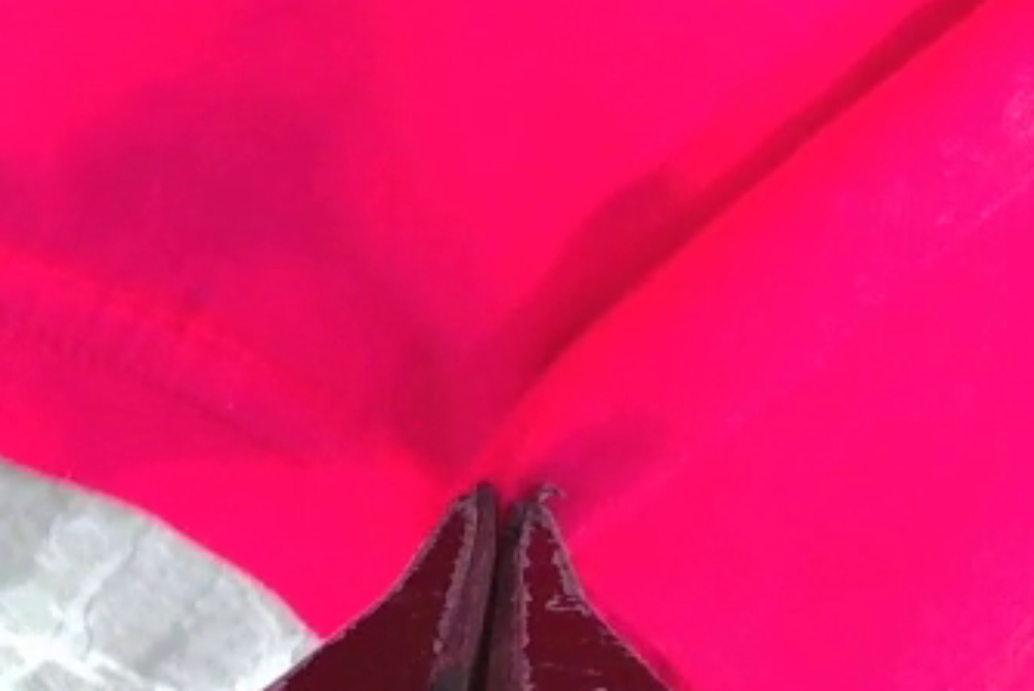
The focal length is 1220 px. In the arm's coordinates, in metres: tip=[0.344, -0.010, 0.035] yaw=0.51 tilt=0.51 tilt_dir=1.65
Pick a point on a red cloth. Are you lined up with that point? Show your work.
Red cloth: at (859, 106)
Going straight down, the gripper lands at: (476, 444)
Gap right in the picture ≈ 0.054 m
Gap up in the picture ≈ 0.045 m
Picture right, in the arm's axes = (cos(yaw), sin(yaw)) = (cos(0.51), sin(0.51)) = (0.873, 0.488)
Picture up, in the arm's axes = (-sin(yaw), cos(yaw)) = (-0.488, 0.873)
Move = gap right × picture right + gap up × picture up = 0.054 × (0.873, 0.488) + 0.045 × (-0.488, 0.873) = (0.025, 0.066) m
New position = tip + move = (0.344, -0.010) + (0.025, 0.066) = (0.369, 0.056) m
Distance to move = √(0.025² + 0.066²) = 0.071 m
Lined up (within 0.02 m)? 0.071 ≥ 0.02, so no
